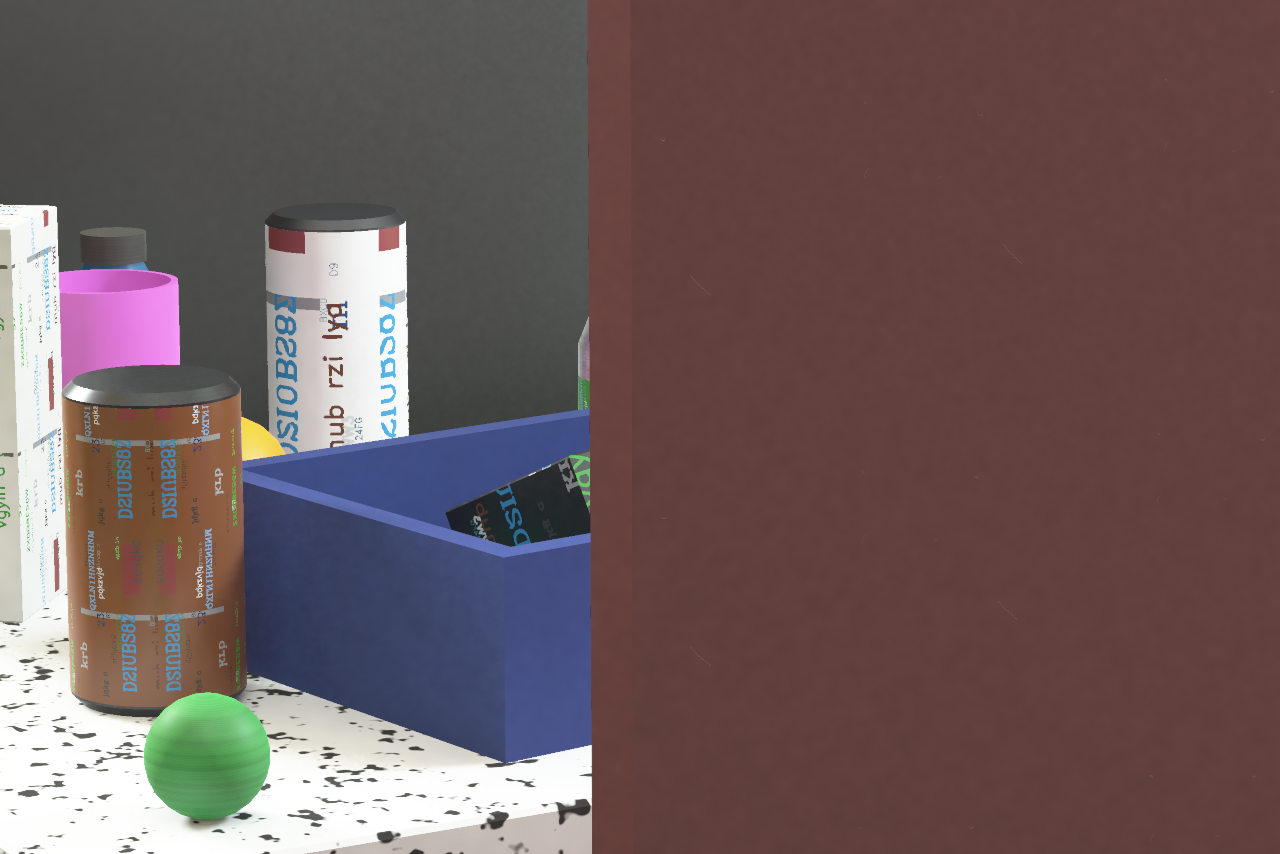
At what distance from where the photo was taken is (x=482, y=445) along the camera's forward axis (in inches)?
68.01

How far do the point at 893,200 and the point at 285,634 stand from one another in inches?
24.69

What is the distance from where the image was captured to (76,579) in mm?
1581

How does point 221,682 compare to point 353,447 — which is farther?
point 353,447

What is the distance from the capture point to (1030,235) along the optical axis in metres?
1.064

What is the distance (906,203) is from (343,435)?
97.3 cm

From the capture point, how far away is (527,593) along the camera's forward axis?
151.2 cm

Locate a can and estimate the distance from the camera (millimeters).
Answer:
(154, 536), 1564 millimeters

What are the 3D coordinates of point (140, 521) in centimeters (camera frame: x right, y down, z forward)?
(-18.3, 3.5, 156.2)

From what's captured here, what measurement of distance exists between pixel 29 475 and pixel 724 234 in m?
0.760

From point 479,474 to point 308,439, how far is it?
28.2cm

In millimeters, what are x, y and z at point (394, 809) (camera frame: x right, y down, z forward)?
(-84, 131, 1461)

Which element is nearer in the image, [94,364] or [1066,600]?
[1066,600]

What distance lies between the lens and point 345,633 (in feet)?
5.213

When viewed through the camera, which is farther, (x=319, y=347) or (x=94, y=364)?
(x=319, y=347)

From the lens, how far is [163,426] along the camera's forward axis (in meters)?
1.556

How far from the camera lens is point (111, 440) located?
155.9 centimetres

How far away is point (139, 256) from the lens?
76.56 inches
